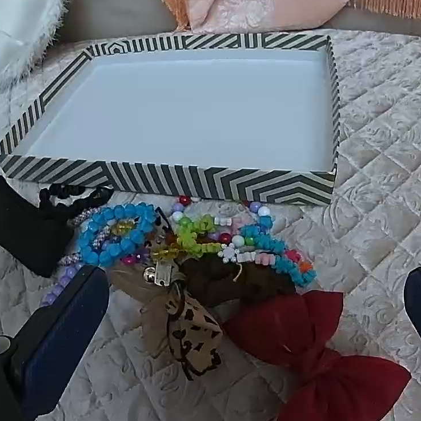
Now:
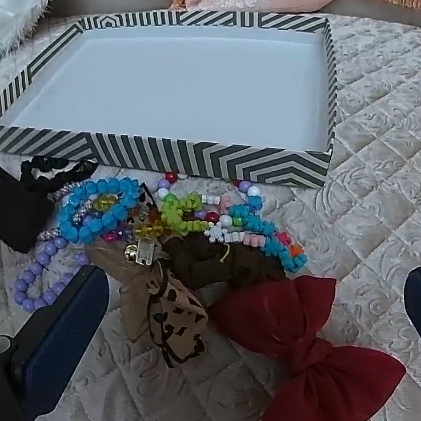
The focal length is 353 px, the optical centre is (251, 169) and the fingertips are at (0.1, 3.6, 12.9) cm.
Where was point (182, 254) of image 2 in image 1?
[198, 275]
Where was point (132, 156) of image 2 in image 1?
[146, 182]
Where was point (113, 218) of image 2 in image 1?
[130, 242]
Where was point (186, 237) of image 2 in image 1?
[201, 259]
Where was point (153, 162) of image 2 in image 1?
[166, 187]
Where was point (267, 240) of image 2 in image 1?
[277, 258]
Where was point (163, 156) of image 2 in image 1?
[176, 181]
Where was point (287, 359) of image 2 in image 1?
[298, 368]
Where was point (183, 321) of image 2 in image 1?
[200, 337]
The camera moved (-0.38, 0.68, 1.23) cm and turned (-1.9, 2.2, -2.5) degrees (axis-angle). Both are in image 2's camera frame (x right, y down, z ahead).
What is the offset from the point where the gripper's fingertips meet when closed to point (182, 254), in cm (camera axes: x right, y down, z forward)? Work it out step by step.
Match in image 1: (198, 275)
Lens distortion: small
With the camera's turn undone = (198, 275) rotated by (1.9, -2.2, 2.5) degrees = (180, 260)
Shift in y = 260 − 254 = 6 px, too small to triangulate
Depth ≈ 18.9 cm
Right of the camera ≈ -3.8 cm
Down from the camera ≈ 4.7 cm
Offset = (right, down, depth) − fingertips = (-3.8, 4.7, 18.9) − (0.1, 3.6, 12.9) = (-3.9, 1.1, 6.0) cm
Would the fingertips close on that exact spot? no
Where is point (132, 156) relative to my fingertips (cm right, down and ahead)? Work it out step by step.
Match in image 1: (146, 182)
Lens distortion: small
With the camera's turn undone = (146, 182) rotated by (1.9, -2.2, 2.5) degrees = (131, 165)
Shift in y = 165 − 156 = 9 px, too small to triangulate
Depth ≈ 25.4 cm
Right of the camera ≈ -8.9 cm
Down from the camera ≈ -1.0 cm
Offset = (right, down, depth) − fingertips = (-8.9, -1.0, 25.4) − (0.1, 3.6, 12.9) = (-9.0, -4.6, 12.5) cm
Would the fingertips close on that exact spot? no
